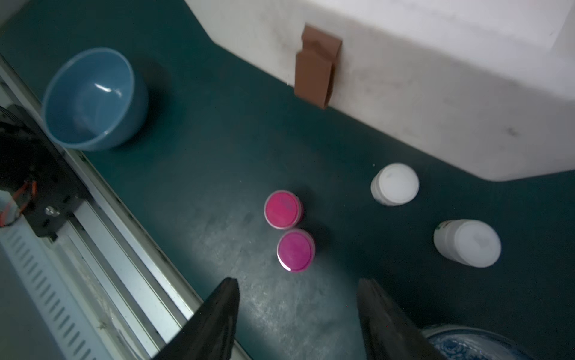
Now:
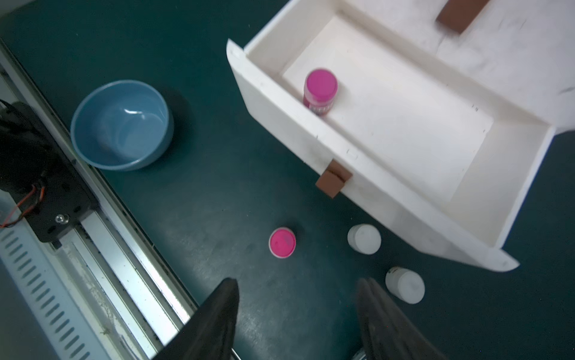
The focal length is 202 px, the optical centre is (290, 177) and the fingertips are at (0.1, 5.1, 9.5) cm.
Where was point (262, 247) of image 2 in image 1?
[261, 216]
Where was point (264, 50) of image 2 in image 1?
out of view
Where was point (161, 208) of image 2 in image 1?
[148, 188]
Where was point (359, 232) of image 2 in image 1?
[384, 175]
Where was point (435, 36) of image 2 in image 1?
out of view
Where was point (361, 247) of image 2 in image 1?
[390, 196]
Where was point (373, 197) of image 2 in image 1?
[387, 80]
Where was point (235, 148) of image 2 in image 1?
[219, 107]
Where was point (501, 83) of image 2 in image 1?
out of view
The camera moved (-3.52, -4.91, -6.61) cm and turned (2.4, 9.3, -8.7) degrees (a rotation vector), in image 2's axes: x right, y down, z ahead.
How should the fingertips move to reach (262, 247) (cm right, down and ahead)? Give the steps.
Match in image 1: (261, 216)
Lens distortion: small
Without the rotation = (261, 216) rotated by (-2.4, -9.3, 8.7) degrees = (220, 219)
Shift in x = 220 - 262 = -42 px
Pixels from centre = 220 - 290 = -70 px
Depth = (focal length * move right - pixels from centre * move ahead) / shift = (202 * (-3.52) - (-70) * (-6.61)) / (-42) = (-711.04 - 462.7) / (-42) = -1173.74 / (-42) = 27.9 cm
Right of the camera ~ -3.8 cm
Down from the camera ~ 9.0 cm
Offset = (right, down, depth) - fingertips = (-3.8, 9.0, 27.9) - (0.1, 5.1, 9.5) = (-3.9, 3.9, 18.4) cm
Between the fingers? no
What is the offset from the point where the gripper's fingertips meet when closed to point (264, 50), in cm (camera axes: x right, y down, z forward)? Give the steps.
Match in image 1: out of view, so can't triangulate
Depth ~ 19.6 cm
Right of the camera ~ -2.5 cm
Down from the camera ~ -11.4 cm
Offset = (right, down, depth) - fingertips = (-2.5, -11.4, 19.6) - (0.1, 5.1, 9.5) = (-2.6, -16.5, 10.1) cm
Between the fingers? no
